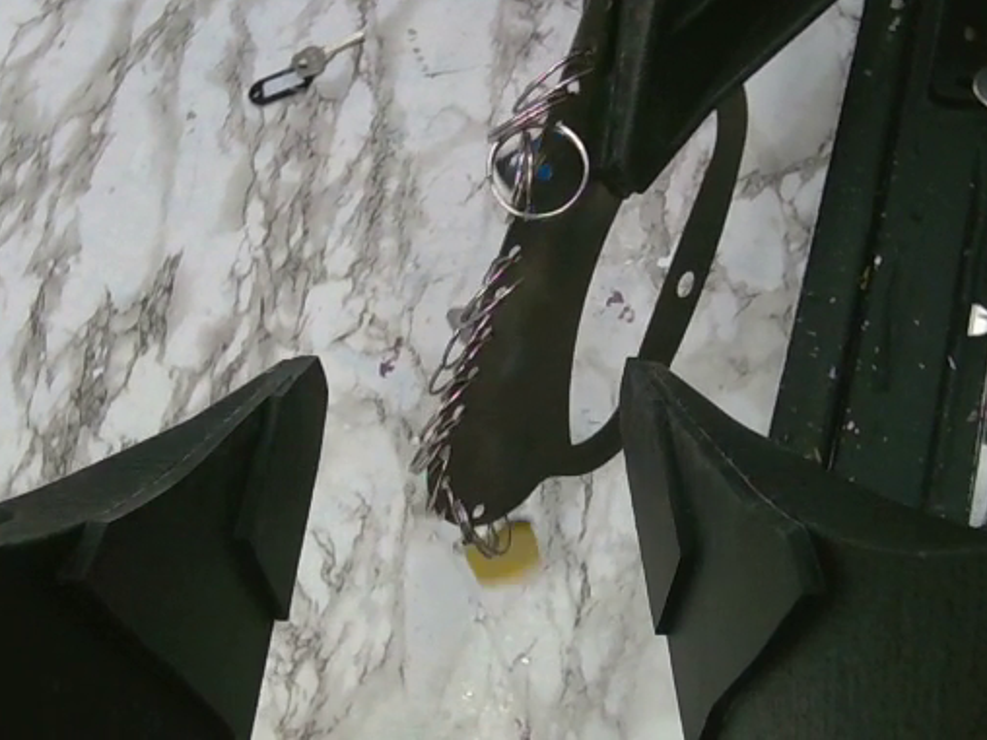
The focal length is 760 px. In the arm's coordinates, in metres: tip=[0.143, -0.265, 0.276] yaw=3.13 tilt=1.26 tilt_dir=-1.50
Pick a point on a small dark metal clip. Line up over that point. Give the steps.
Small dark metal clip: pixel (286, 80)
Spot straight below the gripper: (512, 415)
Offset right in the image ~ -0.207 m
Offset up in the image ~ 0.284 m
Image right, in the arm's axes = (cos(yaw), sin(yaw)) = (cos(3.13), sin(3.13)) = (-1.000, 0.012)
Image up, in the arm's axes = (-sin(yaw), cos(yaw)) = (-0.012, -1.000)
Move = offset right * image right + offset up * image up = -0.207 * (-1.000, 0.012) + 0.284 * (-0.012, -1.000) = (0.204, -0.286) m
Target = tip + move = (0.143, -0.265) + (0.204, -0.286) = (0.347, -0.551) m
Distance to move = sqrt(0.204**2 + (-0.286)**2) = 0.351 m
Lined up before the move (within 0.02 m)? 0.351 >= 0.02, so no
